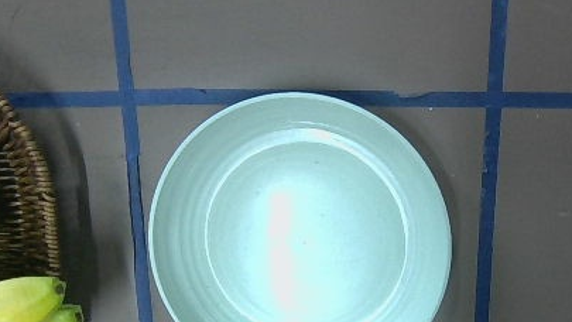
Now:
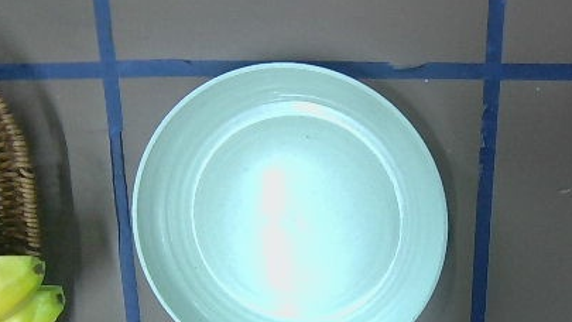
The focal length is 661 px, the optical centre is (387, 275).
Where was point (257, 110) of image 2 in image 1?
[269, 137]
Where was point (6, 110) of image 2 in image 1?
[30, 137]
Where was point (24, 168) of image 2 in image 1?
[46, 192]
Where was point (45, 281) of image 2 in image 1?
[66, 301]
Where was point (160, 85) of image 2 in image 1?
[176, 113]
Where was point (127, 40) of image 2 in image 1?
[145, 70]
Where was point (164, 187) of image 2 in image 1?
[179, 210]
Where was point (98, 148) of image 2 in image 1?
[115, 173]
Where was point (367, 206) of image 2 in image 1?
[374, 228]
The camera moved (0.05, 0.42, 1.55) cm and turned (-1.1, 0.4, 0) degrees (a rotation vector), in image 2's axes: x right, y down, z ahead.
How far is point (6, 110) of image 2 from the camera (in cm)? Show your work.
Same point in image 1: (30, 137)
Lens distortion: small
Without the rotation = (30, 137) rotated by (1.1, -0.4, 0) degrees = (22, 123)
Parallax in x = 22 - 6 = 16 px
Pixels from centre = 22 - 387 = -365 px
Depth = (focal length × move right - pixels from centre × move ahead) / parallax = (661 × 0.05 - (-365) × 1.55) / 16 = (33.05 - (-565.75)) / 16 = 598.8 / 16 = 37.4 cm
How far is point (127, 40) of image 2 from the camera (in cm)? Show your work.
Same point in image 1: (145, 70)
Lens distortion: small
Without the rotation = (145, 70) rotated by (1.1, -0.4, 0) degrees = (138, 55)
Parallax in y = 55 - 40 = 15 px
Pixels from centre = 55 - 275 = -220 px
Depth = (focal length × move down - pixels from centre × move ahead) / parallax = (661 × 0.42 - (-220) × 1.55) / 15 = (277.62 - (-341)) / 15 = 618.62 / 15 = 41.2 cm
